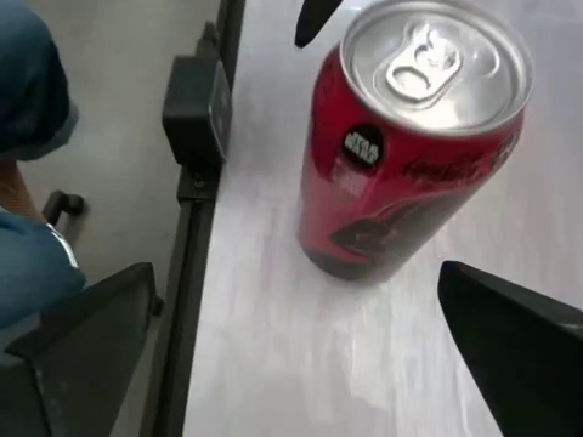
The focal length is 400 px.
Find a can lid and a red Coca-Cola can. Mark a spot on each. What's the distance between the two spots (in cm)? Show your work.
Can lid: pixel (437, 66), depth: about 10.8 cm
Red Coca-Cola can: pixel (424, 86), depth: about 10.6 cm
Gap in the image plane: about 0.8 cm
Depth gap = 10.8 - 10.6 = 0.2 cm
Distance = sqrt(gap in the image plane^2 + depth gap^2) = sqrt(0.8^2 + 0.2^2) = 0.8 cm
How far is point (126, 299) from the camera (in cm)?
8.6
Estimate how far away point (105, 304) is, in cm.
7.7
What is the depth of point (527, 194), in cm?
22.9
